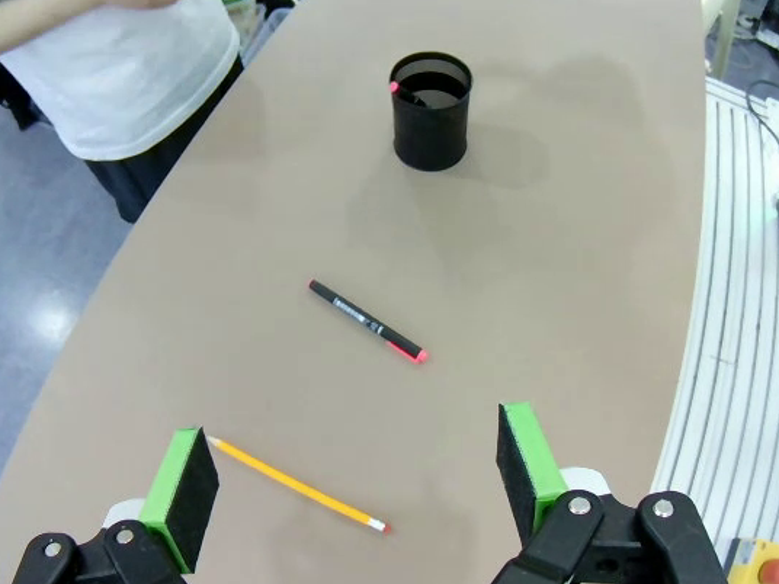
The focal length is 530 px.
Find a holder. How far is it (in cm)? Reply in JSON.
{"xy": [432, 114], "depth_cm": 48.2}
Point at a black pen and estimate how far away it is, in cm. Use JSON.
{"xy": [366, 323], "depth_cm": 49.0}
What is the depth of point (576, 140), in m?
0.556
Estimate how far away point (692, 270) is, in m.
0.472
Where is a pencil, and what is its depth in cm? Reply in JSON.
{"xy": [297, 484], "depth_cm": 43.6}
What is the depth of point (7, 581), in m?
0.418
